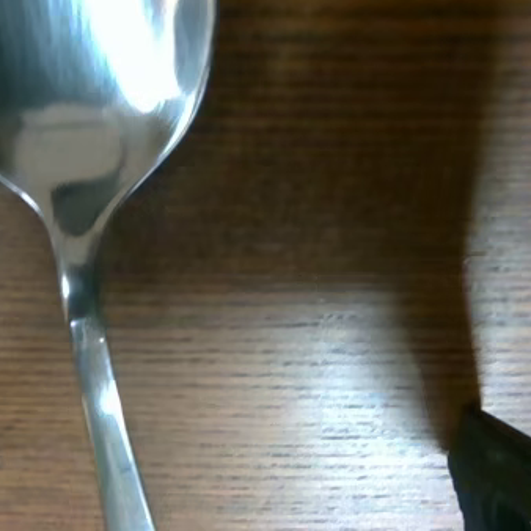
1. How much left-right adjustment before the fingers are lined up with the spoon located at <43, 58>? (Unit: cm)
left: 2 cm
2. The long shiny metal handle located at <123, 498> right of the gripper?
no
